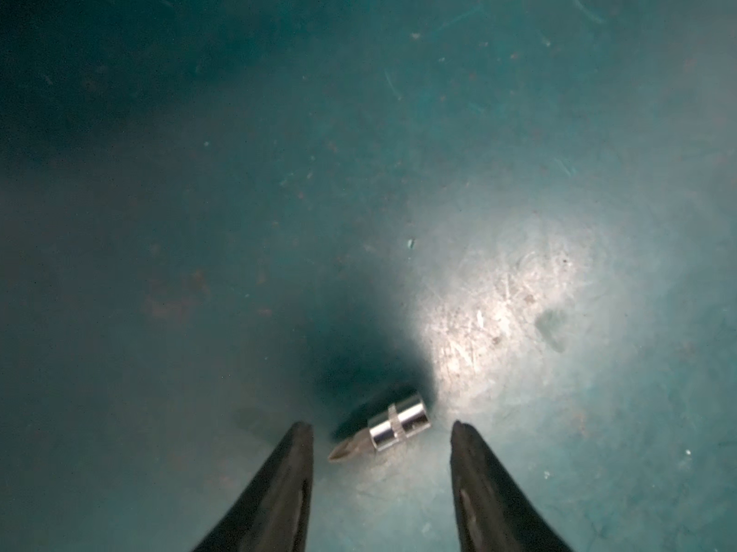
Where in the image do you see the flat dark teal-green matte desktop, and how far from the camera (in mm)? (184, 191), 97 millimetres
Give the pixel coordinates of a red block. I can't see the red block here.
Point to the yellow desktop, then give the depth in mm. I can't spot any yellow desktop.
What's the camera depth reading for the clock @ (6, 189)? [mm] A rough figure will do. I'd need a view that shows the clock, and this one doesn't.
